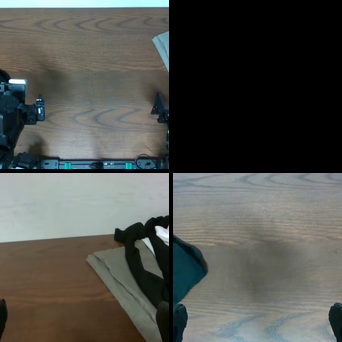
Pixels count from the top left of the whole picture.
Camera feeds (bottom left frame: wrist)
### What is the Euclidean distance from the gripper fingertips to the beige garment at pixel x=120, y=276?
11.1 inches

